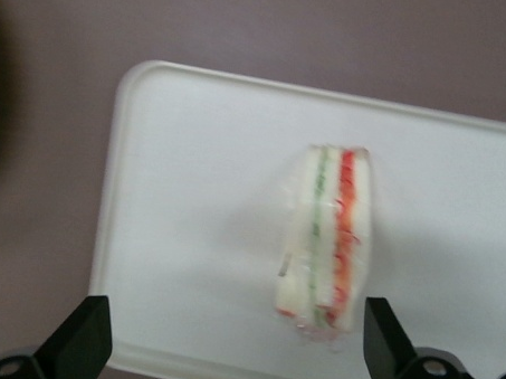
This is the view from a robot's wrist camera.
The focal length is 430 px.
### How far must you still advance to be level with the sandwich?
About 13.9 centimetres.

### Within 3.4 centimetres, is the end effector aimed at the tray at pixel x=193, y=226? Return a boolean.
False

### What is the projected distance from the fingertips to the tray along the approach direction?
20.2 centimetres or so.

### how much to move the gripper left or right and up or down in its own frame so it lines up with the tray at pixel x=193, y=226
You'd move 5.4 centimetres left and 3.4 centimetres down.

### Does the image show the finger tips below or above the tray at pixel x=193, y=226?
In the image, the finger tips are below the tray at pixel x=193, y=226.

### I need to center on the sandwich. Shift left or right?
The sandwich? right.

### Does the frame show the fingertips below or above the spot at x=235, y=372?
The fingertips appear above the spot at x=235, y=372 in the frame.

